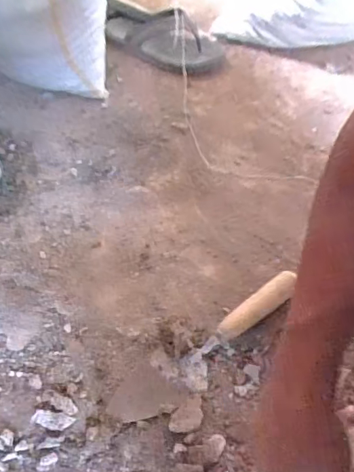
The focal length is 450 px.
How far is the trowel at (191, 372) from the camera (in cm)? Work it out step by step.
Edges: (108, 413), (294, 286)
Physical size ≈ 30.4 cm
Size in pixels = √((294 − 108)² + (413 − 286)²) = 225 px
Distance = focal length × physical size ÷ size in pixels = 450 × 30.4 ÷ 225 = 60.8 cm
